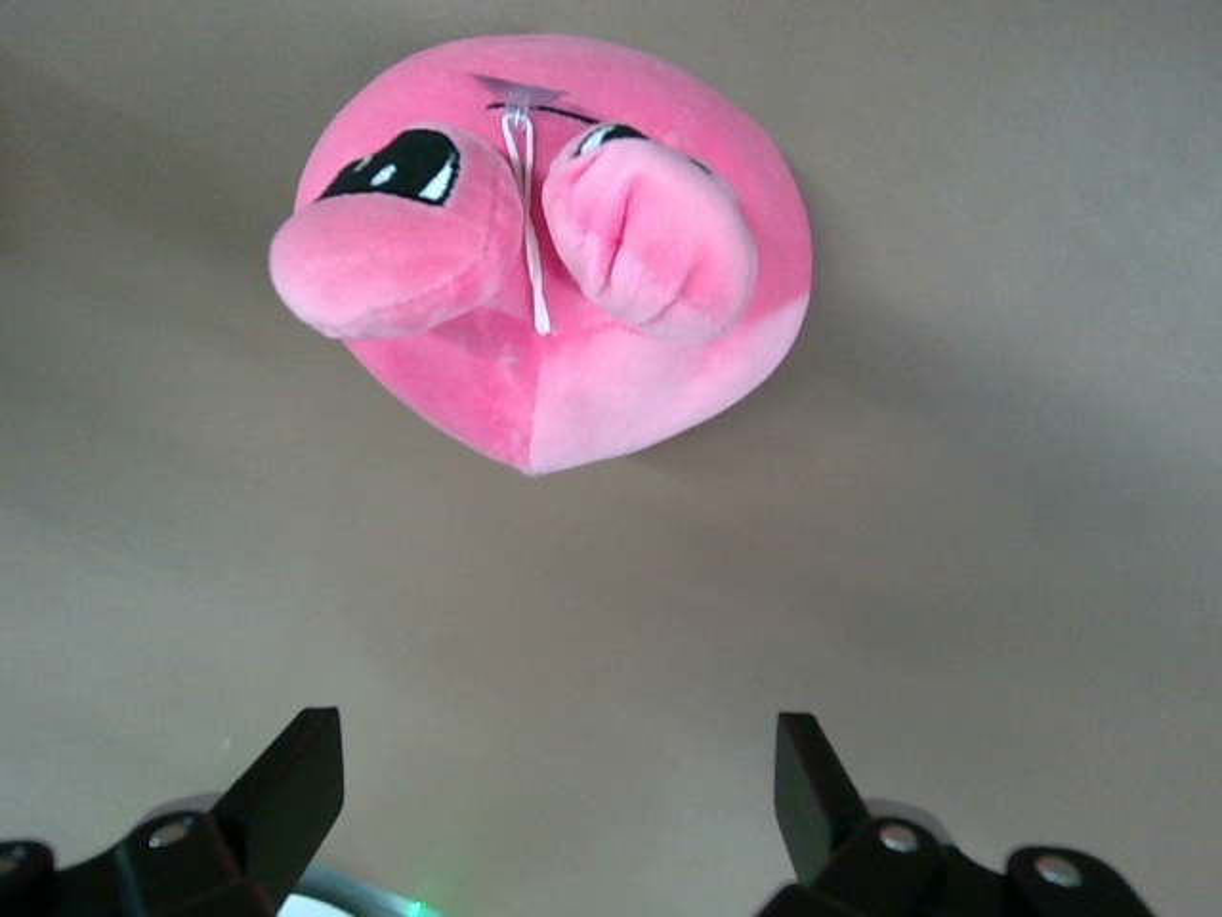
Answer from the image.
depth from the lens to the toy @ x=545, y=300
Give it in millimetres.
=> It's about 200 millimetres away.
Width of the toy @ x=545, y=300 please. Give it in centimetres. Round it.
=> 16 centimetres, roughly.
